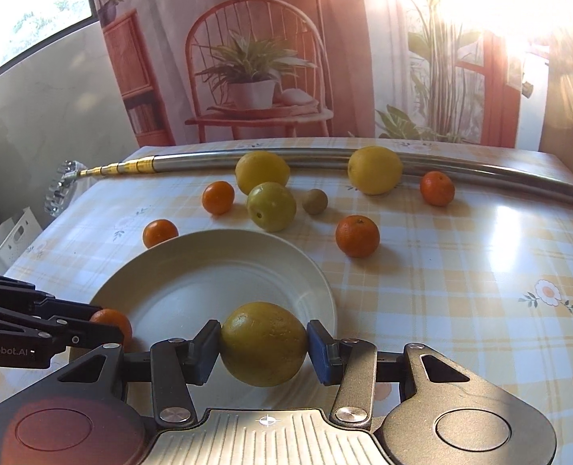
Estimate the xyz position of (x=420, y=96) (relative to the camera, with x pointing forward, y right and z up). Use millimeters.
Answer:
(628, 330, 338)

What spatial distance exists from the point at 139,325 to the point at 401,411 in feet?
0.728

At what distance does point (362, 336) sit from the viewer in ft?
0.630

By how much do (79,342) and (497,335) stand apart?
0.285 meters

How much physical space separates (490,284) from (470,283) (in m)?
0.020

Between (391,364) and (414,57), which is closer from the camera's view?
(391,364)

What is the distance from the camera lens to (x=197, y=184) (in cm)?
40.9

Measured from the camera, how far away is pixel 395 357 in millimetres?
89

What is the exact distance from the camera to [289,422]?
54mm

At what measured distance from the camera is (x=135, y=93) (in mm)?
864

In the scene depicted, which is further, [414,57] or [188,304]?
[414,57]

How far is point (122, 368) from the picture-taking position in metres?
0.075

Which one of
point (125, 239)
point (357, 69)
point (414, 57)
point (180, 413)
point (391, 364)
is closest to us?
point (180, 413)

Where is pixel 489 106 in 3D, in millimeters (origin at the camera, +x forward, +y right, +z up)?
(554, 494, 314)

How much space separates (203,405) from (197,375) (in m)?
0.096

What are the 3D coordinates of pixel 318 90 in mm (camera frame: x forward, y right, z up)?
(718, 88, 372)

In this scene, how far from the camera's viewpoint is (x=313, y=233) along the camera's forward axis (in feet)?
0.946

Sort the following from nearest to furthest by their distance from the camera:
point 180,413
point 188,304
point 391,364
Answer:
1. point 180,413
2. point 391,364
3. point 188,304

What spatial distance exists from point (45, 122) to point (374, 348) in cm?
145.9

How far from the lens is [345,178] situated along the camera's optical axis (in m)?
0.367

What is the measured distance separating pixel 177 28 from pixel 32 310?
0.850m

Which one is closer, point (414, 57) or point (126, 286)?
point (126, 286)

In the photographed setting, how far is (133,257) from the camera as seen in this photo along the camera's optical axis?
0.976 ft
